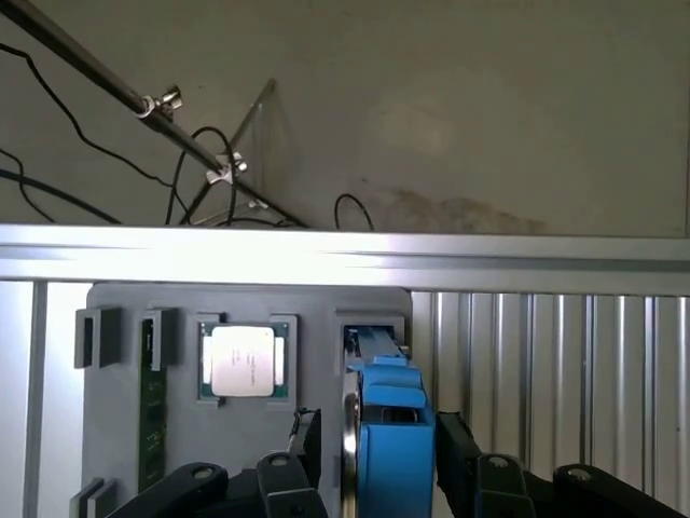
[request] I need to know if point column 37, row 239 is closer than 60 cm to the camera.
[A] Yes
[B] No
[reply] A
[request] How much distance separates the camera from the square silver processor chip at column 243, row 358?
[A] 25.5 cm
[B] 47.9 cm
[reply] A
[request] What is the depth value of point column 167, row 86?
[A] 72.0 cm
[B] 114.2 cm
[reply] B
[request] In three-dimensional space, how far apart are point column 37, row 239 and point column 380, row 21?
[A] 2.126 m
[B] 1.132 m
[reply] B
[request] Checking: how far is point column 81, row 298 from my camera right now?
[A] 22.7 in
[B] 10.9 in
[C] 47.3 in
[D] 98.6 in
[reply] B
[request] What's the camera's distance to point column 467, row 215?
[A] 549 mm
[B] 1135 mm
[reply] B
